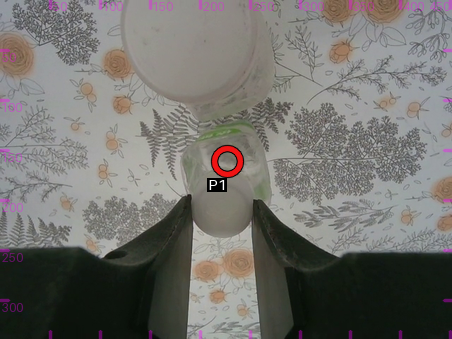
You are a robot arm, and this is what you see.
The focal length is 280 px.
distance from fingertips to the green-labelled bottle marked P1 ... 0.04 m
